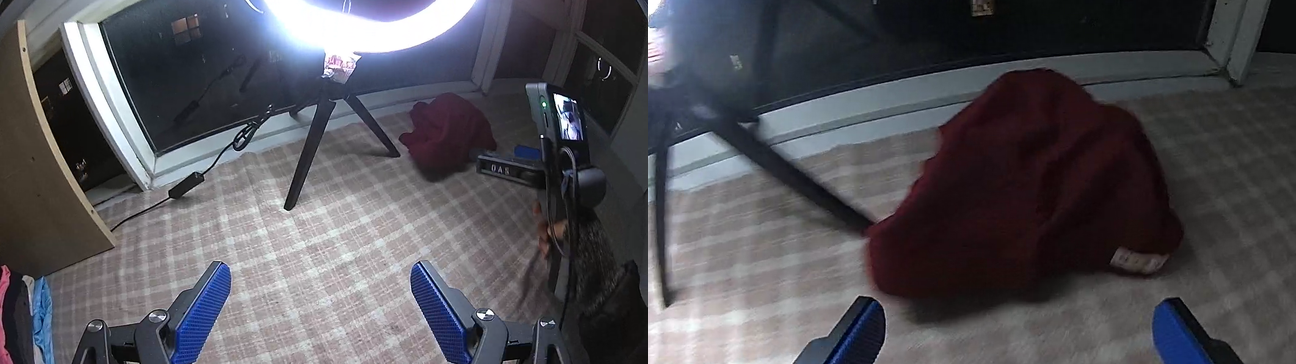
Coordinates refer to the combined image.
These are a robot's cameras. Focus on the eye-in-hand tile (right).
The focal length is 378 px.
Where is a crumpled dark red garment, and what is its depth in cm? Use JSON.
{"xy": [1035, 193], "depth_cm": 20.3}
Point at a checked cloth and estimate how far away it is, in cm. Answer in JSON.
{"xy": [1292, 229], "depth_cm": 25.6}
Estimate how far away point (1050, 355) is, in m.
0.198
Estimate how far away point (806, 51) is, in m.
0.329
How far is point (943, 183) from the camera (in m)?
0.190
